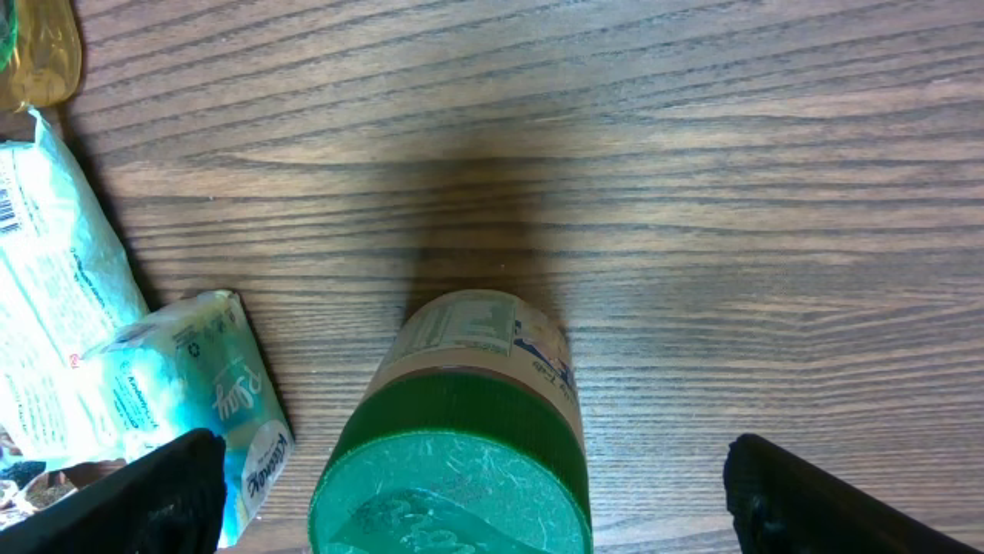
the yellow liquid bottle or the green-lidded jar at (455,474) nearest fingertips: the green-lidded jar
